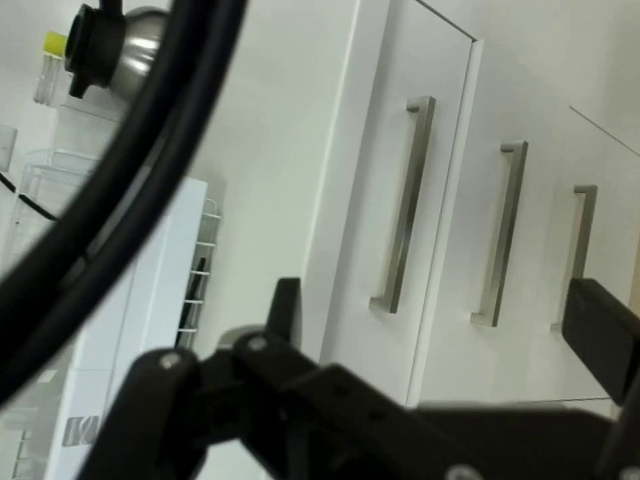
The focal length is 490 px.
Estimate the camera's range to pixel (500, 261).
0.627m
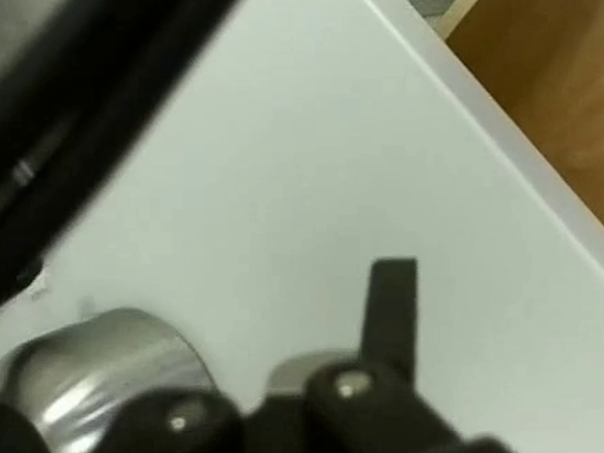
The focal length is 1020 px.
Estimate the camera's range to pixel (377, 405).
0.118m
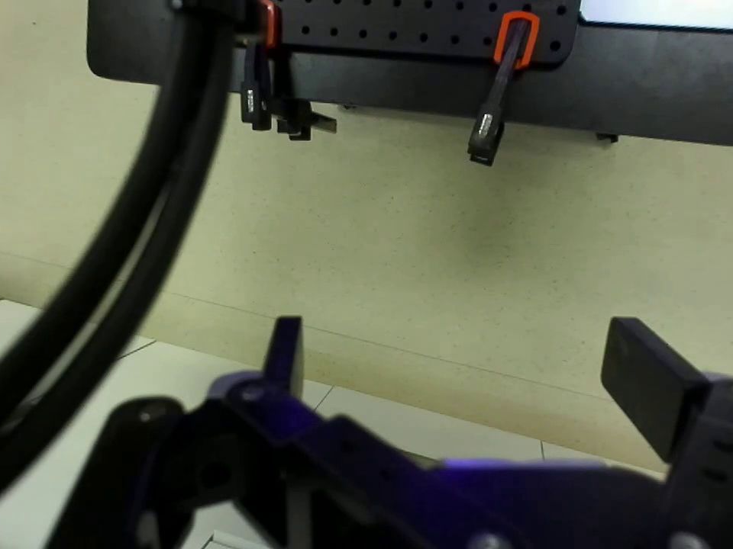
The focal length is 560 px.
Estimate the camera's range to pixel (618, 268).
1.142m
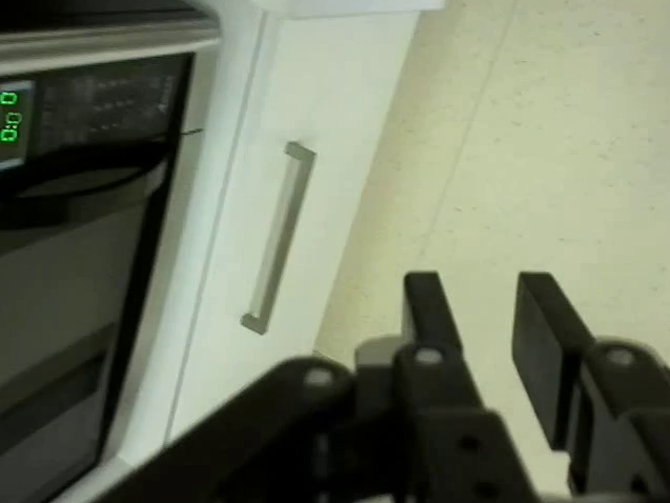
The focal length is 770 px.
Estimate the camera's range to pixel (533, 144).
1.013m
